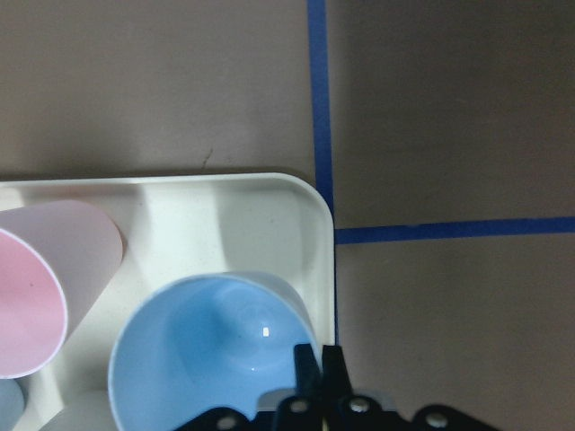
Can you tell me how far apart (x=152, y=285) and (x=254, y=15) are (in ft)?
0.545

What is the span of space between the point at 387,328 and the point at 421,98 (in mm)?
139

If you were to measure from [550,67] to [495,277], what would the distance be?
0.391 ft

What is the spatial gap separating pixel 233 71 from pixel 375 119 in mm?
80

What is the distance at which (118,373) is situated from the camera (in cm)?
15.3

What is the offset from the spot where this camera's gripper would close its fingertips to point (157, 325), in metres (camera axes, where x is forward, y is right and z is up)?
(0.012, -0.067, 0.013)

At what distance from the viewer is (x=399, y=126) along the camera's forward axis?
0.740 ft

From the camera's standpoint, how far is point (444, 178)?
0.232 m

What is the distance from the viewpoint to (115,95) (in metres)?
0.228

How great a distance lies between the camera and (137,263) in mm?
252

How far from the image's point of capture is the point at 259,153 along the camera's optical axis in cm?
23.3

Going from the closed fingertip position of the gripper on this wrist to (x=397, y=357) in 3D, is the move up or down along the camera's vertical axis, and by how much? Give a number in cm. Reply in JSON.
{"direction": "down", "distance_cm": 3.3}

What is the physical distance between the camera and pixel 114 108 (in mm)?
230

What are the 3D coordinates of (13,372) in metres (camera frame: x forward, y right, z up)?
(0.179, -0.121, -0.068)

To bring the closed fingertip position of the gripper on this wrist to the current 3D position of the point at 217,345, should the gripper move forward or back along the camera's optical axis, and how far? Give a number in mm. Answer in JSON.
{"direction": "forward", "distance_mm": 52}

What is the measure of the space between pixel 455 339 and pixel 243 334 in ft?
0.441

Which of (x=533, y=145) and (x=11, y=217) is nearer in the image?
(x=11, y=217)

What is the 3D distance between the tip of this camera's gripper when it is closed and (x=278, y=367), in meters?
0.060

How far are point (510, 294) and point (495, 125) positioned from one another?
0.103 metres

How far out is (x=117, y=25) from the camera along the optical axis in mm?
218

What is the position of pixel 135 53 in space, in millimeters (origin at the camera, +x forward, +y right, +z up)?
(221, -83, 86)

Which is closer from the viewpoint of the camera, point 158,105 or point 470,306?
point 158,105

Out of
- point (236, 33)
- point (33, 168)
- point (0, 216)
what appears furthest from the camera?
point (33, 168)

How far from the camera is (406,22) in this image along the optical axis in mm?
211

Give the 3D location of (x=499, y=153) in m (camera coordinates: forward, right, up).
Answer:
(0.227, 0.114, 0.033)

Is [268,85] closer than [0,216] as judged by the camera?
No

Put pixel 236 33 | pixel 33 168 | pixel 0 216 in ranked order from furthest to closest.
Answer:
pixel 33 168 > pixel 236 33 > pixel 0 216
